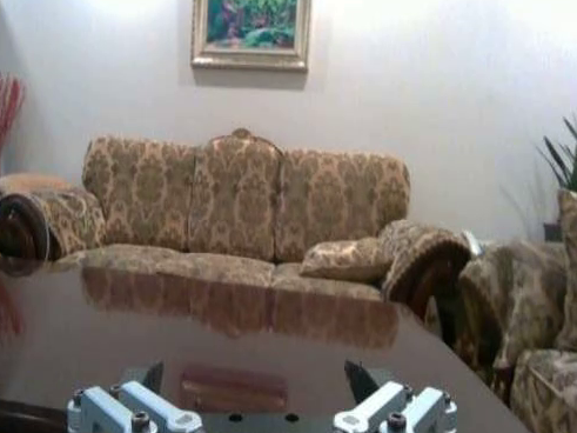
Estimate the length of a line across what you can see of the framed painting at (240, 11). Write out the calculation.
Actual size ≈ 76.0 cm
Edge pixels: (194, 10), (309, 13)
Size in the image = √((309 - 194)² + (13 - 10)²) = 115 px
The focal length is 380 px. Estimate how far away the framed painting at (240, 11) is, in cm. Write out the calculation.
Depth = focal length · actual size / size in the image = 380 · 76.0 / 115 = 251.1 cm
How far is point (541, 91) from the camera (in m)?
2.308
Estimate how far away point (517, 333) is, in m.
1.234
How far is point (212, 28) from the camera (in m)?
2.568
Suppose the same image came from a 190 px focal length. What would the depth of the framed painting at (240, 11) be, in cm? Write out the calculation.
Depth = focal length · actual size / size in the image = 190 · 76.0 / 115 = 125.6 cm
